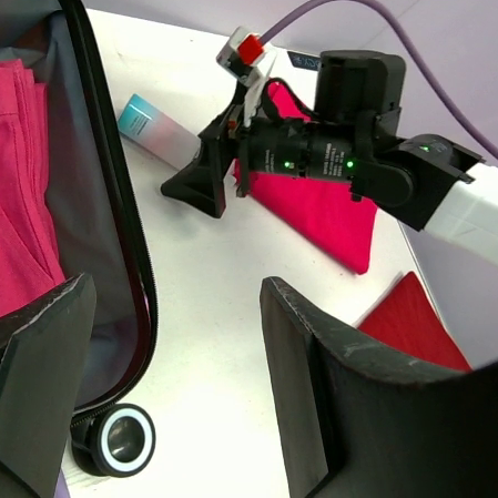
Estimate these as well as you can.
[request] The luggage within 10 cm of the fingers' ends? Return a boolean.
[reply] false
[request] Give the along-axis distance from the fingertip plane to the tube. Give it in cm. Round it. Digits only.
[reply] 31
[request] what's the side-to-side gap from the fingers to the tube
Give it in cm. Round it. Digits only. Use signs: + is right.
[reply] -4
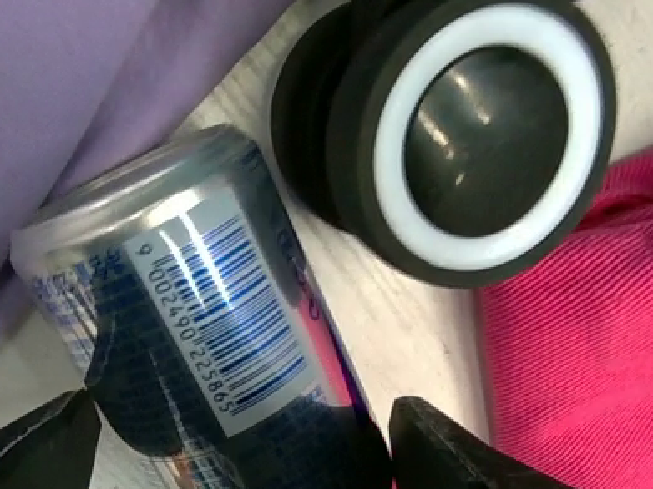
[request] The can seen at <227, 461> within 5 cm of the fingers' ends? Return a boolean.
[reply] true
